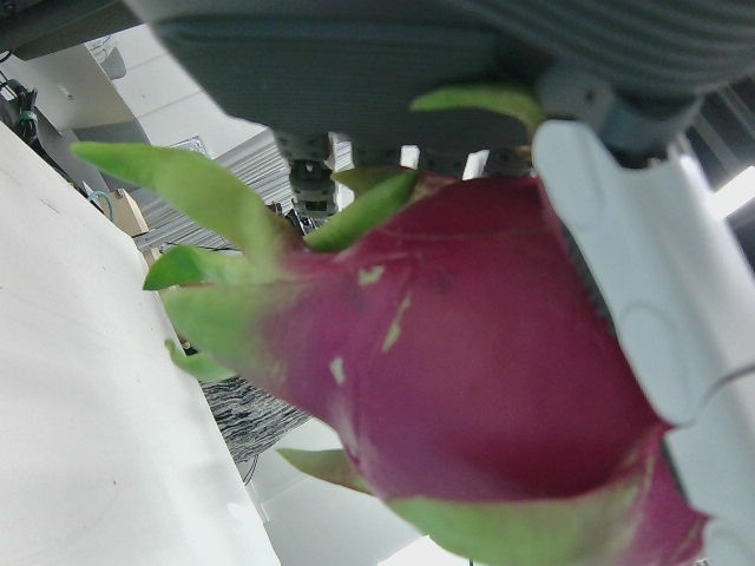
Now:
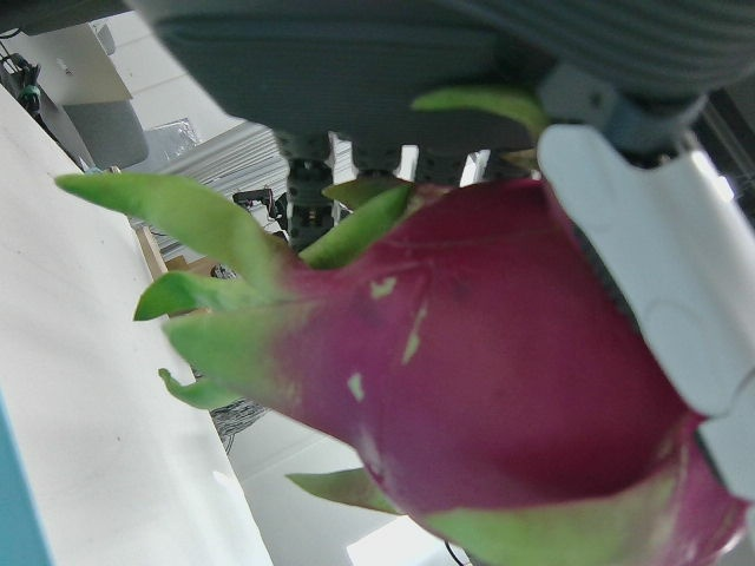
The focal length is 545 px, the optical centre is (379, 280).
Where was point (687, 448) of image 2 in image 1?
moved
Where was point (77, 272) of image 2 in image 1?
[72, 303]
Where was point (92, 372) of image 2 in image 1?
[85, 410]
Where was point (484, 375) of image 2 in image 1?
moved
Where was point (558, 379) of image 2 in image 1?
moved
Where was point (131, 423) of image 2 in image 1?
[131, 463]
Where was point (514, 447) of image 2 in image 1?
moved
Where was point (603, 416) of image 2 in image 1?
moved
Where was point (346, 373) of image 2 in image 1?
moved
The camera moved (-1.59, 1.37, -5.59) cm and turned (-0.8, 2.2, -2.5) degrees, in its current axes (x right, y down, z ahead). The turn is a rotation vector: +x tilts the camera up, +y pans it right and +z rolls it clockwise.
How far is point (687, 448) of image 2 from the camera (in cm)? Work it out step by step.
Match in image 1: it moved, so can't triangulate
Depth ≈ 8.2 cm
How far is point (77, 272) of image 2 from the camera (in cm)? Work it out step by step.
Match in image 1: (72, 303)
Lens distortion: small
Without the rotation = (72, 303) rotated by (0.8, -2.2, 2.5) degrees = (43, 282)
Parallax in x = 43 - 77 = -34 px
Pixels from centre = 43 - 379 = -336 px
Depth = (focal length × move right - pixels from centre × move ahead) / parallax = (545 × (-1.59) - (-336) × (-5.59)) / (-34) = (-866.55 - 1878.24) / (-34) = -2744.79 / (-34) = 80.7 cm
